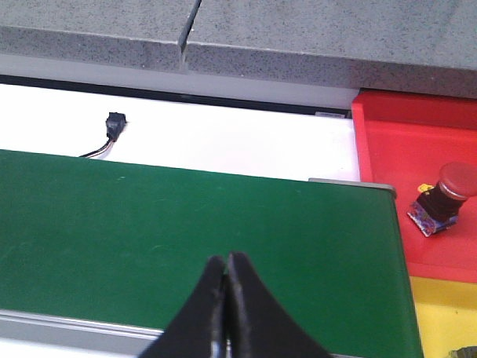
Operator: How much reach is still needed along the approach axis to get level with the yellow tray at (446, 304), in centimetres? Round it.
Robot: Close to 19 centimetres.
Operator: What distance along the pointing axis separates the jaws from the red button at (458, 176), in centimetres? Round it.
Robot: I'd say 23 centimetres.
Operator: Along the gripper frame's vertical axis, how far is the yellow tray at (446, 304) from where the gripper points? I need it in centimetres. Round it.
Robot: The gripper should go 16 centimetres down.
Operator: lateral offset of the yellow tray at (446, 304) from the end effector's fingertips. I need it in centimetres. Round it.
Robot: Probably 20 centimetres to the right.
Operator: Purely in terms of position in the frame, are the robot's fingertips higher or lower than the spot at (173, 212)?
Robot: In the frame, the robot's fingertips appear lower than the spot at (173, 212).
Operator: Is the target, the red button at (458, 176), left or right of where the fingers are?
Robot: Easy: right.
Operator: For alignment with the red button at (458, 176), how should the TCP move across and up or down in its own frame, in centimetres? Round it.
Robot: Move 21 centimetres to the right and 5 centimetres down.
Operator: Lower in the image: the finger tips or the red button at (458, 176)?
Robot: In the image, the finger tips appear lower than the red button at (458, 176).
